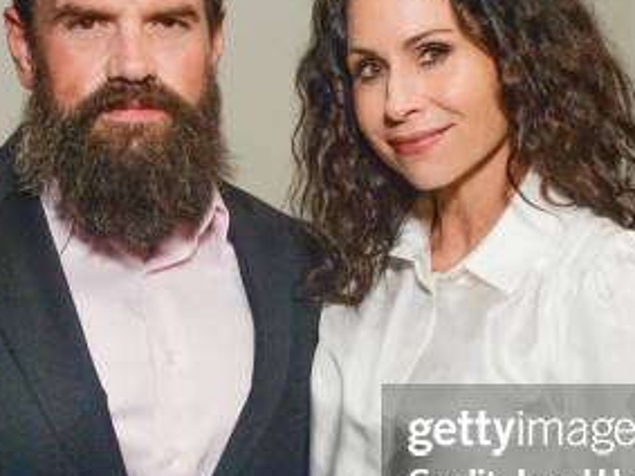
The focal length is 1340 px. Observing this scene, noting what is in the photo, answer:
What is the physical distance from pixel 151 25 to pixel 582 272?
56 cm

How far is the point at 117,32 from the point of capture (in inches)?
59.5

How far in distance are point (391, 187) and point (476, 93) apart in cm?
23

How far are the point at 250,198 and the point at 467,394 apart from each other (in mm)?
459

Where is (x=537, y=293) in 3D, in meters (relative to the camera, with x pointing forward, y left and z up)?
(1.43, -0.23, -0.06)

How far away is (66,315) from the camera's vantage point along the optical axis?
1436 millimetres

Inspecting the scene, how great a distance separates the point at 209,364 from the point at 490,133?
1.36 ft

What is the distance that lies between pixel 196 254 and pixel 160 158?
6.3 inches

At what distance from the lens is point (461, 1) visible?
4.97ft

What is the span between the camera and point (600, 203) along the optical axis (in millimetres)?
1492

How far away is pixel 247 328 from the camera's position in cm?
159

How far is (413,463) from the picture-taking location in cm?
144

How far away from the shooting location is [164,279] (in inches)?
62.2

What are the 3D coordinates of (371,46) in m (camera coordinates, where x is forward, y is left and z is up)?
(1.54, -0.06, 0.22)

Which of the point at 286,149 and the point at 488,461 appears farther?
the point at 286,149

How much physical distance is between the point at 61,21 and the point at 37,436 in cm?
48

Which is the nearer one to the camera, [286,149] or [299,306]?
[299,306]

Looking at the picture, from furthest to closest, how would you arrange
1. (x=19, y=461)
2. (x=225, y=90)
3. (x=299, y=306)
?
(x=225, y=90) > (x=299, y=306) > (x=19, y=461)

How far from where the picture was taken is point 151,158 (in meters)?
1.51

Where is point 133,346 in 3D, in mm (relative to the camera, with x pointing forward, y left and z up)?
(1498, 207, -123)

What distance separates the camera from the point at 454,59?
1.51 m

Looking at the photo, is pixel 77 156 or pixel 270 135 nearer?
pixel 77 156

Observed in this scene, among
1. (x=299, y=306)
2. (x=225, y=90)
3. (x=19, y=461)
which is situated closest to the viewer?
(x=19, y=461)
